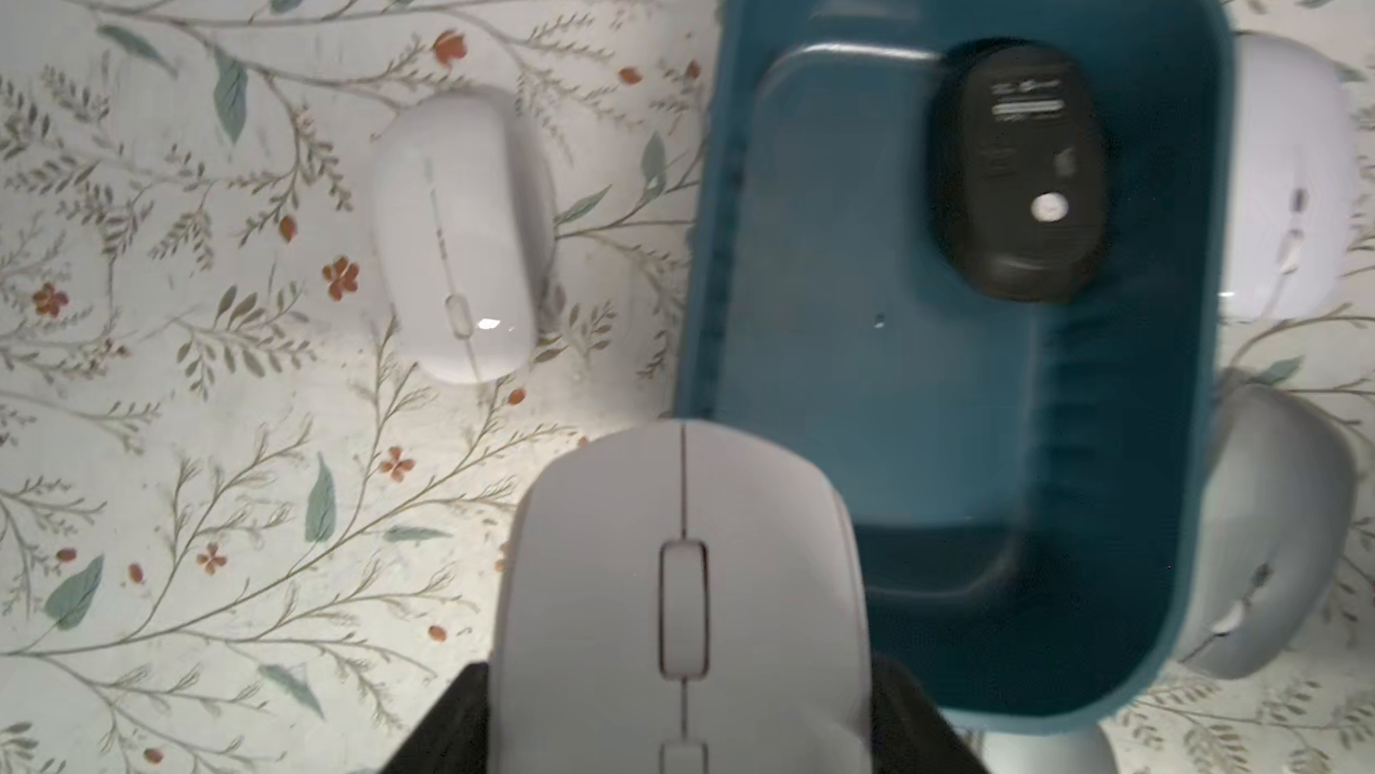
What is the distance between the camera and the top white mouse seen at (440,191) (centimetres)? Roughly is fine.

It's 21 centimetres away.

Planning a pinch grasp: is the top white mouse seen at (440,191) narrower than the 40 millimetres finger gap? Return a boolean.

False

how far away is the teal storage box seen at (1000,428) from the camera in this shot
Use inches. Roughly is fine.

That's 9 inches.

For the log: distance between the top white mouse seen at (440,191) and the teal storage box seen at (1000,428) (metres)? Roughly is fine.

It's about 0.24 metres.

